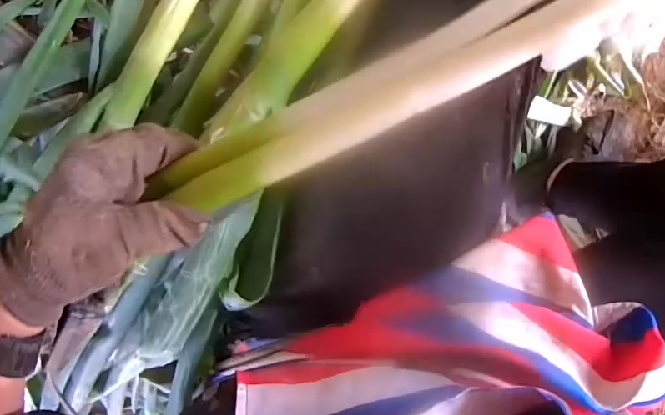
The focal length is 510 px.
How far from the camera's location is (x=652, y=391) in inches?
13.82

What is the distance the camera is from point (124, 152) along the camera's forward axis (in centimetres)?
23.8

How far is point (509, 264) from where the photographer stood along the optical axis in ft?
1.278

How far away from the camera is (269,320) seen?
382mm

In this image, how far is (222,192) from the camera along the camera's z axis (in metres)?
0.249

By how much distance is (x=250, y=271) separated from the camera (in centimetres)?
37.4

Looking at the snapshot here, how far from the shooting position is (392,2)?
0.347m

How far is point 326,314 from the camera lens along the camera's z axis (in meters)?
0.363

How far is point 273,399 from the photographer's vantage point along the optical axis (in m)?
0.266
